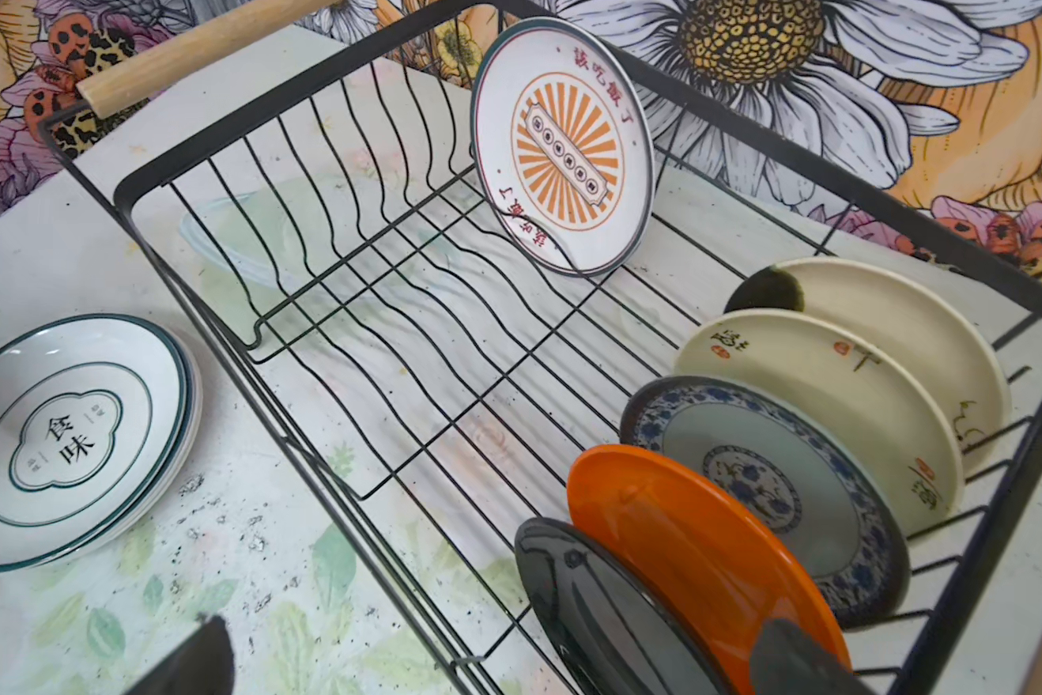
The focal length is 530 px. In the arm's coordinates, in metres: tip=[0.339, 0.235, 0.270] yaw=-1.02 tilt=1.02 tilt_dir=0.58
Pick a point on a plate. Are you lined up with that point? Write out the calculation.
Plate: at (706, 422)
Going straight down, the gripper lands at: (509, 682)
Offset right in the picture ≈ 0.111 m
Offset up in the picture ≈ 0.112 m
Picture right, in the arm's axes = (cos(yaw), sin(yaw)) = (cos(-1.02), sin(-1.02)) = (0.523, -0.852)
Picture up, in the arm's axes = (-sin(yaw), cos(yaw)) = (0.852, 0.523)
Move = offset right × picture right + offset up × picture up = 0.111 × (0.523, -0.852) + 0.112 × (0.852, 0.523) = (0.153, -0.036) m
Goal = tip + move = (0.339, 0.235) + (0.153, -0.036) = (0.492, 0.199) m
Distance to move = √(0.153² + (-0.036)²) = 0.157 m
Lined up (within 0.02 m)? 0.157 ≥ 0.02, so no
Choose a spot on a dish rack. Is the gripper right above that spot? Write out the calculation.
Dish rack: at (390, 333)
Going straight down, the gripper lands at: (509, 682)
Offset right in the picture ≈ -0.094 m
Offset up in the picture ≈ 0.234 m
Picture right, in the arm's axes = (cos(yaw), sin(yaw)) = (cos(-1.02), sin(-1.02)) = (0.523, -0.852)
Picture up, in the arm's axes = (-sin(yaw), cos(yaw)) = (0.852, 0.523)
Move = offset right × picture right + offset up × picture up = -0.094 × (0.523, -0.852) + 0.234 × (0.852, 0.523) = (0.150, 0.202) m
Goal = tip + move = (0.339, 0.235) + (0.150, 0.202) = (0.489, 0.437) m
Distance to move = √(0.150² + 0.202²) = 0.252 m
Lined up (within 0.02 m)? 0.252 ≥ 0.02, so no
